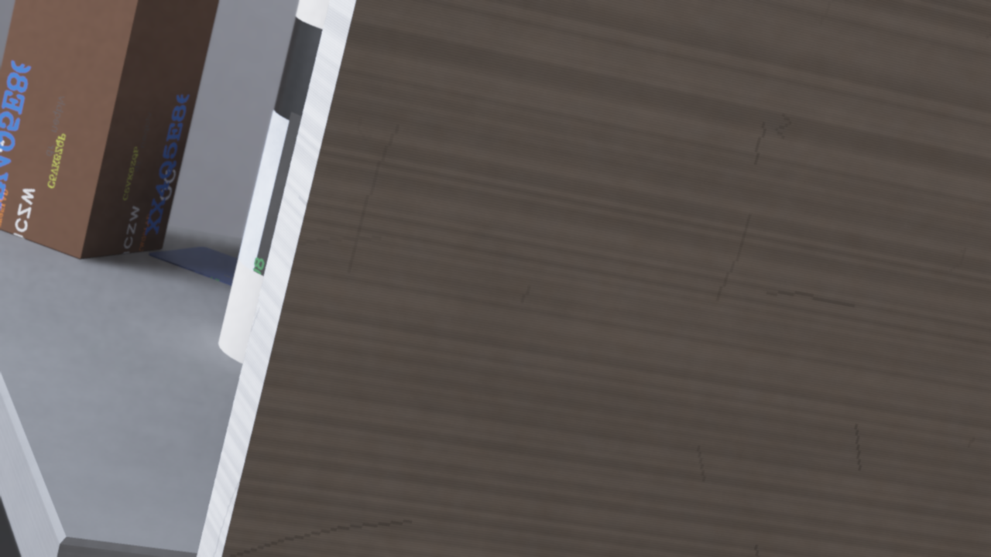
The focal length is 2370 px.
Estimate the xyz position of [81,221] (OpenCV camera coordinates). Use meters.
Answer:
(-0.199, -0.027, 1.137)

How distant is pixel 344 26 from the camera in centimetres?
52.9

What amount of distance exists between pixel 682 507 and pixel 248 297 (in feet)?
1.544

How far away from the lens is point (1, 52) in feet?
13.938

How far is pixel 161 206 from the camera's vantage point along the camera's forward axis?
1191mm

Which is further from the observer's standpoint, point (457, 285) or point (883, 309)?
point (883, 309)

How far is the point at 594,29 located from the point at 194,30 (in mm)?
650

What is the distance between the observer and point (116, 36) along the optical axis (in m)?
1.121

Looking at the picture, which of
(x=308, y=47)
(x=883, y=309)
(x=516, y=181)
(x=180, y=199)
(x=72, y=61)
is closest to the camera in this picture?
(x=516, y=181)

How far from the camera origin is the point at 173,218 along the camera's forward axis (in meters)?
4.265

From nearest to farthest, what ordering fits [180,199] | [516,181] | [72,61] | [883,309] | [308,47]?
[516,181] → [883,309] → [308,47] → [72,61] → [180,199]

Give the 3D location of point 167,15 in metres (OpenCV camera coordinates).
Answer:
(-0.158, -0.127, 1.141)

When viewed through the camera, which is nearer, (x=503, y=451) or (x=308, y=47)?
(x=503, y=451)

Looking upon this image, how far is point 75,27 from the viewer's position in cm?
113.0

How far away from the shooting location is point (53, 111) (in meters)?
1.139

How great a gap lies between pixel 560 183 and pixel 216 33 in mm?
3706

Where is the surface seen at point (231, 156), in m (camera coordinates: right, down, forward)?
(-0.471, -0.218, 4.234)

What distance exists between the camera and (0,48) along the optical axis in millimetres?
4247

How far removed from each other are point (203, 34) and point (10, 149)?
111 millimetres

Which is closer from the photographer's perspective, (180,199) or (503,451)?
(503,451)

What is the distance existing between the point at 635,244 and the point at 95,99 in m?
0.614

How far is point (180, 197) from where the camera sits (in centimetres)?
425.7

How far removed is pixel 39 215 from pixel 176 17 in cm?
11.7
